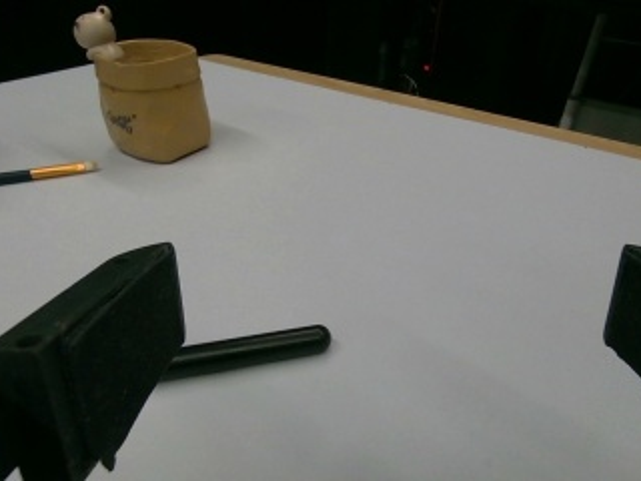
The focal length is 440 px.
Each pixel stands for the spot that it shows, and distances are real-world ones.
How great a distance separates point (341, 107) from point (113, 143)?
218 millimetres

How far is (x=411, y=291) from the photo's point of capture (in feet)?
0.728

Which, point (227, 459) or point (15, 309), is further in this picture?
point (15, 309)

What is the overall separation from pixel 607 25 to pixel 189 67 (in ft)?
4.939

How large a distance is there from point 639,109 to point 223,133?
4.989 ft

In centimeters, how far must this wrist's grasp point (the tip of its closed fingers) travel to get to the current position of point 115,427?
6.9

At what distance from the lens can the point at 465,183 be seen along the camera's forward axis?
1.037ft

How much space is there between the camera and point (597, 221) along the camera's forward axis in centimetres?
27.0

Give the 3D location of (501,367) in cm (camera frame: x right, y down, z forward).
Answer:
(7.8, 5.5, 18.1)

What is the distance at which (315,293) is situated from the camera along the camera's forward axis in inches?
8.81

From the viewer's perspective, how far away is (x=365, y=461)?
151 mm

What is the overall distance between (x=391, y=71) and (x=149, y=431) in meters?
1.870

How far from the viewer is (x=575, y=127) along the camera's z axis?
148.0 centimetres

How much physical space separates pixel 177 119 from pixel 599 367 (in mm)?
315

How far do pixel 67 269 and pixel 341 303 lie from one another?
5.96 inches

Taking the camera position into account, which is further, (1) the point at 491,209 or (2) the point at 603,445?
(1) the point at 491,209

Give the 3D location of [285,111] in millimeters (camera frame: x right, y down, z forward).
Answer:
(-35, -131, 445)

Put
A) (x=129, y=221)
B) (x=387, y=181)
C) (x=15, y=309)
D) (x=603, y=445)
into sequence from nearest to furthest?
(x=603, y=445), (x=15, y=309), (x=129, y=221), (x=387, y=181)

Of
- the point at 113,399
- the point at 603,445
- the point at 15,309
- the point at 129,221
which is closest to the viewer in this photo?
the point at 113,399

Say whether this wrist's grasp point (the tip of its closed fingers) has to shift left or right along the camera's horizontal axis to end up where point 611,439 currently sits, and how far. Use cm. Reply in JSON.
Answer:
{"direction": "right", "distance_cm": 9.0}

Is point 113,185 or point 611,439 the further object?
point 113,185

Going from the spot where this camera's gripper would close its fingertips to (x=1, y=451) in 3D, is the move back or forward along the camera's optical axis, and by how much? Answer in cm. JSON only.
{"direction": "back", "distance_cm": 5.5}

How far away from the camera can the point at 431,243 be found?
25.5 centimetres

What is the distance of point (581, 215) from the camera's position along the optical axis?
276 millimetres

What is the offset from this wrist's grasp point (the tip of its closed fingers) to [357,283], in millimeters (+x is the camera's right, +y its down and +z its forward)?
(2, 16, 117)

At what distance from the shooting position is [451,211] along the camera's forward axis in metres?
0.284

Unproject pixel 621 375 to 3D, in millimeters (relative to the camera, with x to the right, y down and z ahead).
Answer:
(128, 57, 174)
